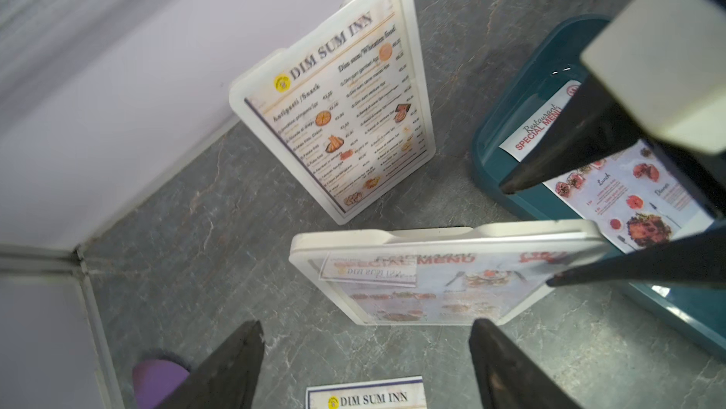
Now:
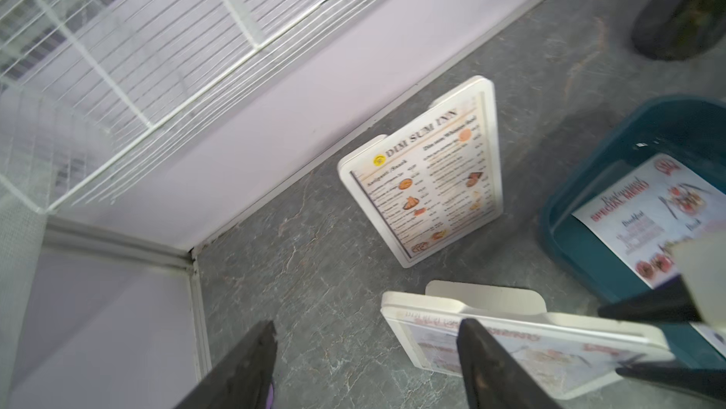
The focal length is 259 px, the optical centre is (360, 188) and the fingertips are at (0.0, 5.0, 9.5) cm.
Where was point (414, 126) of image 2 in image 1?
[320, 34]
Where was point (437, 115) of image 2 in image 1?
[348, 20]
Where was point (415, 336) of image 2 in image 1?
[345, 290]
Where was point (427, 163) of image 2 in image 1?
[345, 90]
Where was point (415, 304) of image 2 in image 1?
[331, 243]
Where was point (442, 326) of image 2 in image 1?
[369, 267]
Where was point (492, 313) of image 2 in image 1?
[423, 238]
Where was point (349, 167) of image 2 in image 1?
[242, 91]
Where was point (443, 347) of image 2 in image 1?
[378, 295]
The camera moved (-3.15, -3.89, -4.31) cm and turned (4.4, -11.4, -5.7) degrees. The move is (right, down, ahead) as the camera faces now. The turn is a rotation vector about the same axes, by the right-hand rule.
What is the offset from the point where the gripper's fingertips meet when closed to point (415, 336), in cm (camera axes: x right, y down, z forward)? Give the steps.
Same point in image 1: (345, 290)
Lens distortion: small
With the camera's turn undone = (345, 290) rotated by (-4.4, 11.4, 5.7) degrees = (386, 315)
Shift in x = 386 - 415 = -29 px
Pixels from centre = 386 - 360 = 26 px
Depth = (focal length * move right - pixels from centre * move ahead) / shift = (259 * (-3.15) - 26 * (-4.31)) / (-29) = (-815.85 - (-112.06)) / (-29) = -703.79 / (-29) = 24.3 cm
Right of the camera ≈ 5.1 cm
Down from the camera ≈ 13.0 cm
From the fingertips = (right, down, depth) - fingertips = (5.1, 13.0, 24.3) - (0.0, 5.0, 9.5) = (5.1, 8.0, 14.8) cm
Is that point where the fingertips would close? no
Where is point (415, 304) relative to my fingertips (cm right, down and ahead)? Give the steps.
Same point in image 1: (331, 243)
Lens distortion: small, but non-square pixels can throw off triangulation
Estimated depth ≈ 19.3 cm
Right of the camera ≈ 4.1 cm
Down from the camera ≈ 8.1 cm
From the fingertips = (right, down, depth) - fingertips = (4.1, 8.1, 19.3) - (0.0, 5.0, 9.5) = (4.1, 3.1, 9.8) cm
Is that point where the fingertips would close? no
